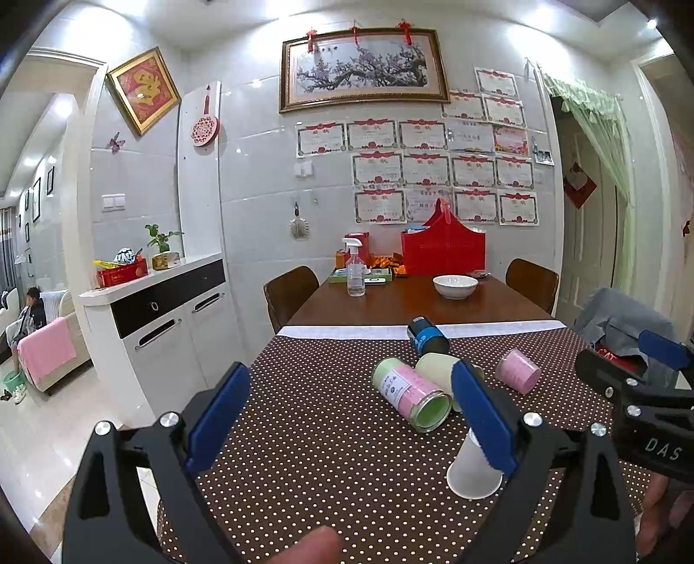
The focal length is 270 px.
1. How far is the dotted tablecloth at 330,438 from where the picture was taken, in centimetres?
35.1 centimetres
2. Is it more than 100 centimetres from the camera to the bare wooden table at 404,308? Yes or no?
no
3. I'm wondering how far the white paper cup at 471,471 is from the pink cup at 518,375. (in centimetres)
22.8 centimetres
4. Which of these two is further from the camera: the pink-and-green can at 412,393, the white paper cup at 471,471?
the pink-and-green can
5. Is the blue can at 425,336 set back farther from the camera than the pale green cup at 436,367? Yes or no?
yes
